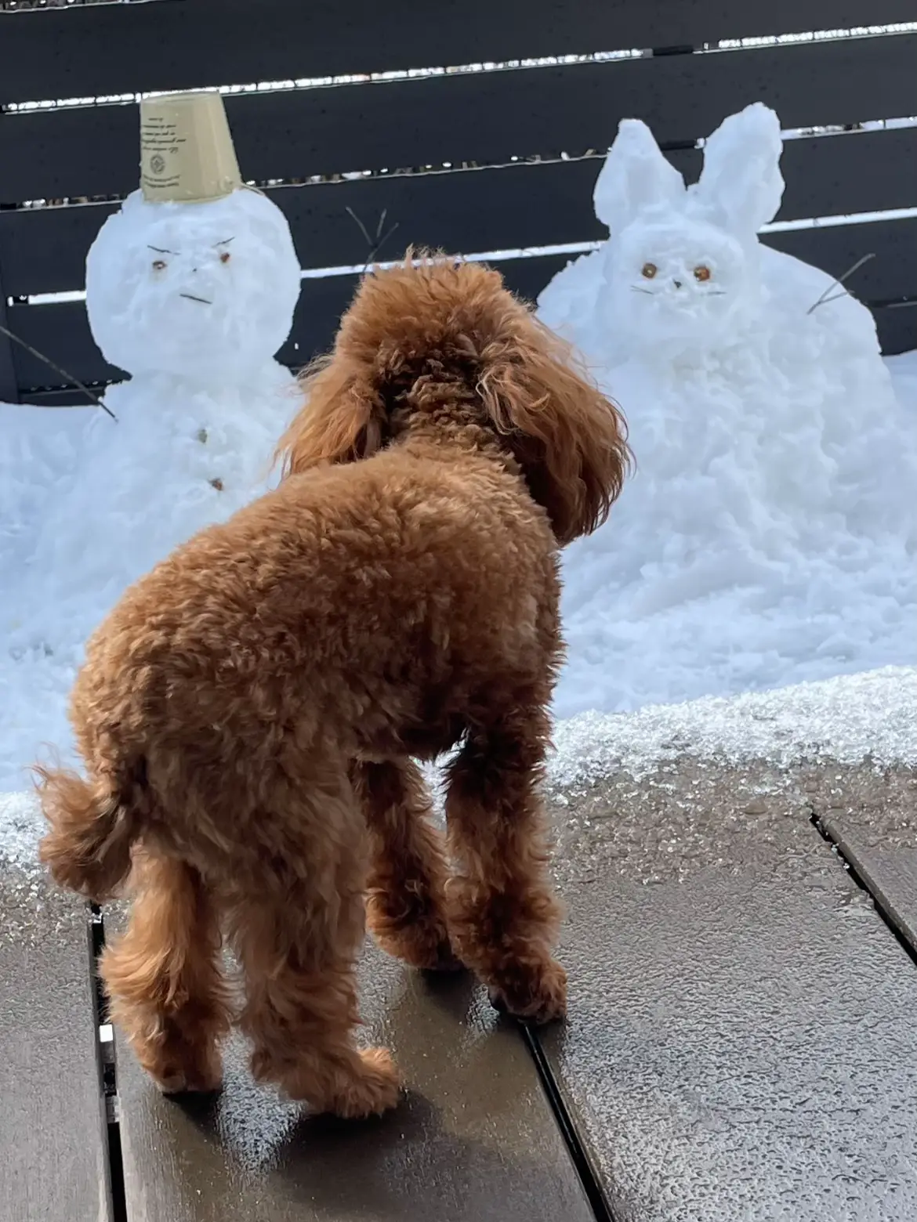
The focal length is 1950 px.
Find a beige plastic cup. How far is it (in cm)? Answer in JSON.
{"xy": [186, 150], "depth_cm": 150.4}
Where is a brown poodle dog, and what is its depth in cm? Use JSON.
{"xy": [345, 700], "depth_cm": 94.7}
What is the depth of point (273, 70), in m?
1.751
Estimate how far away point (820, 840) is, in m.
1.174
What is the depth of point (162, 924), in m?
1.005
